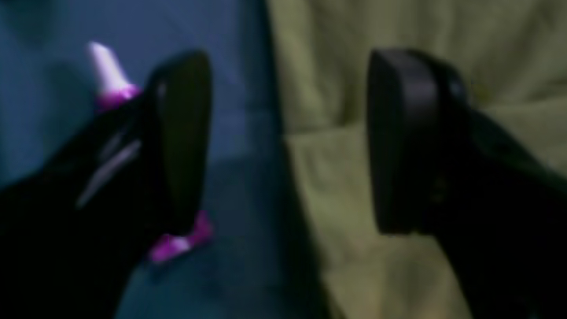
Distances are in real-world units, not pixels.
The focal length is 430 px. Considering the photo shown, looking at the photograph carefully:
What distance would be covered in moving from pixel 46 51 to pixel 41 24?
10 mm

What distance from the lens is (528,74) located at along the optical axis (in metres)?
0.221

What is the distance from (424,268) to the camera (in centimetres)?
21.0

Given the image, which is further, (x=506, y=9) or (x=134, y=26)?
(x=506, y=9)

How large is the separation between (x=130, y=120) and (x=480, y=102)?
186mm

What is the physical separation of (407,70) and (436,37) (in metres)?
0.139

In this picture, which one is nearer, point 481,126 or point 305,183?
point 481,126

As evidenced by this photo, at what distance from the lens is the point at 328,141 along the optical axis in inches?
7.64

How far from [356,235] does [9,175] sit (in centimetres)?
14.4

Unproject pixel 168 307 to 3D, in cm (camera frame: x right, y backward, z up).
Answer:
(-4.8, -18.8, -6.1)

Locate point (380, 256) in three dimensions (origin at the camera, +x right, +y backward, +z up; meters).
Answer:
(0.046, -0.205, -0.045)

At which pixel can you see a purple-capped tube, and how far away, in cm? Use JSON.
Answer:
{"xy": [111, 72], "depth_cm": 16.0}

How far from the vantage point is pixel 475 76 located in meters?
0.212

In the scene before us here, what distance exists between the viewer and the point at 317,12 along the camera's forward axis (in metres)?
0.189

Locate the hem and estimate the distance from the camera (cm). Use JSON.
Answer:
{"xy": [329, 139], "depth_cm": 19.4}

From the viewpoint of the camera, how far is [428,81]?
0.265ft

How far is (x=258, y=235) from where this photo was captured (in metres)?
0.194

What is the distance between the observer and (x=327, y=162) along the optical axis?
195mm
